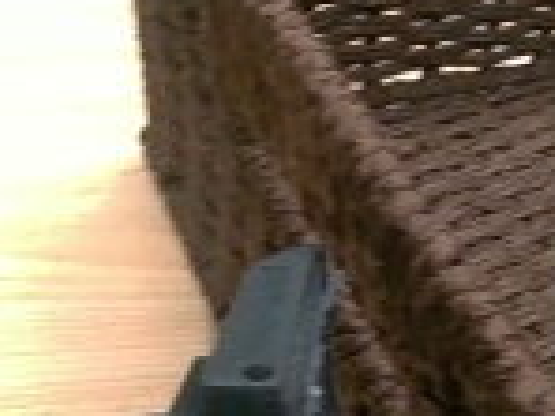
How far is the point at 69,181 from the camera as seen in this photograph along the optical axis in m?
0.281

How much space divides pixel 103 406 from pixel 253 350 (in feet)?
0.490

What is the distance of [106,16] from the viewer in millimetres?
356

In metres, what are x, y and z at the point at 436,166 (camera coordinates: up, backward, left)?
(0.013, -0.255, -0.051)

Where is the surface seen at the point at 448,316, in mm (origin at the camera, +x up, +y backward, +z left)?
(-11, -81, -17)

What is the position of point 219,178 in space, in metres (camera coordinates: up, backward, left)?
(0.007, -0.189, 0.013)

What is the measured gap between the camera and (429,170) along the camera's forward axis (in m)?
0.253

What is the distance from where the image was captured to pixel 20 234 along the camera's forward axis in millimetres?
264

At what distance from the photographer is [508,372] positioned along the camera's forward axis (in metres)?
0.074

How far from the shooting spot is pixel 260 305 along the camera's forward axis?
8.9 cm

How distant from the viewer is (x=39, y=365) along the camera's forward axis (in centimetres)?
22.8

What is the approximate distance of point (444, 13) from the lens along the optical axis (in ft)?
0.859

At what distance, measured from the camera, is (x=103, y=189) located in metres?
0.280

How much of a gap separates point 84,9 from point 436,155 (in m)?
0.178
